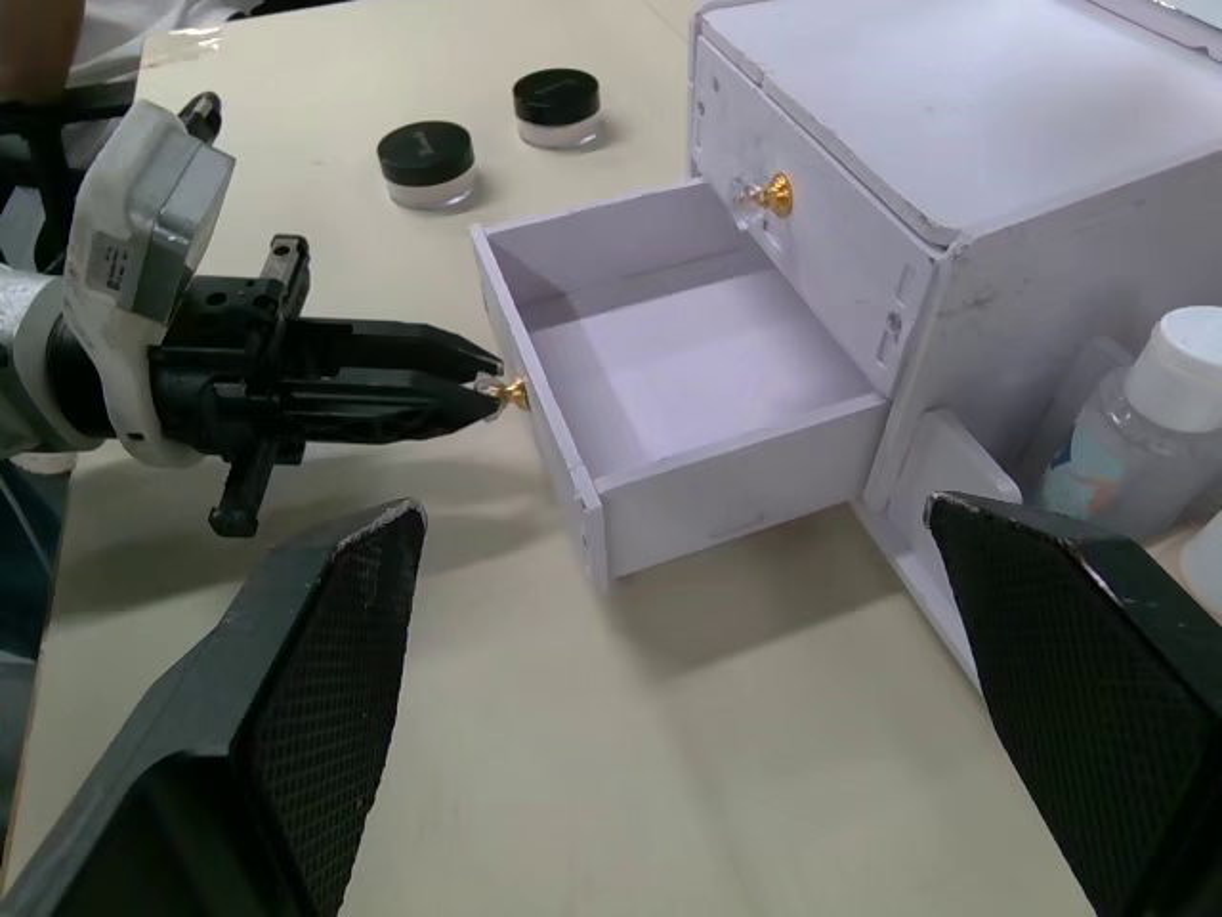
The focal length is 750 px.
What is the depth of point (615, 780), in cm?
22.4
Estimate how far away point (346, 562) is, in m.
0.078
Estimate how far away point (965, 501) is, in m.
0.096
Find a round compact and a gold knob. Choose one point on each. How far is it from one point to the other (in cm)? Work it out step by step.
Round compact: at (426, 157), depth ≈ 41.9 cm
Gold knob: at (774, 195), depth ≈ 25.2 cm
Offset in the image plane ≈ 17.8 cm
Depth offset = 41.9 - 25.2 = 16.7 cm
Straight-line distance = √(offset in the image plane² + depth offset²) = √(17.8² + 16.7²) = 24.4 cm
